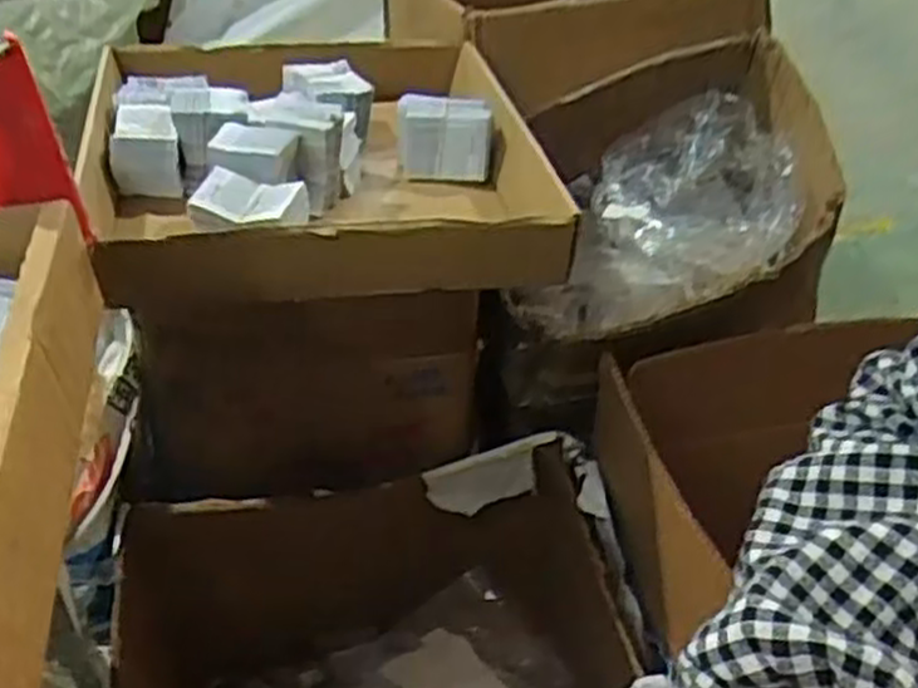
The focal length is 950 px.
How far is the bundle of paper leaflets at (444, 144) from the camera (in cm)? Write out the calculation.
Endpoints: (397, 138), (492, 138)
Actual span ≈ 8.6 cm
Apparent span = 492 - 397 = 95 px
Distance from the camera = focal length * actual span / apparent span = 950 * 8.6 / 95 = 86.0 cm
